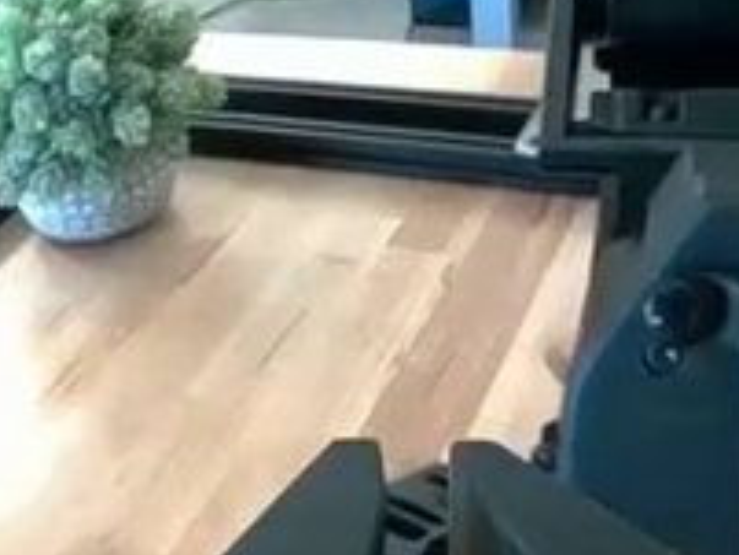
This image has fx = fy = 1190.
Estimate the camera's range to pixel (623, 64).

24.8 cm

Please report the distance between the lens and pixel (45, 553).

46.9 cm

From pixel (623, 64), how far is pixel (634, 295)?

7.9 cm

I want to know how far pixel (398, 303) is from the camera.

59.0 cm

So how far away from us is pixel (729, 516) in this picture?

18.6 cm

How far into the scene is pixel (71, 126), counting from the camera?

59.6 cm

